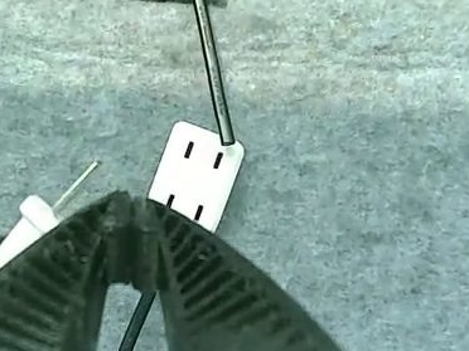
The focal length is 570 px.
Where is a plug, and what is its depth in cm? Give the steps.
Pixel: (198, 170)
Endpoints: (160, 161), (231, 189)
Span in pixels = sqrt((231 - 160)^2 + (189 - 161)^2) = 76 px
Actual span: about 2.9 cm
Distance from the camera = focal length * actual span / span in pixels = 570 * 2.9 / 76 = 21.8 cm
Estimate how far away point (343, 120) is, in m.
0.227
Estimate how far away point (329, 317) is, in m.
0.233
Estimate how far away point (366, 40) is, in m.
0.225
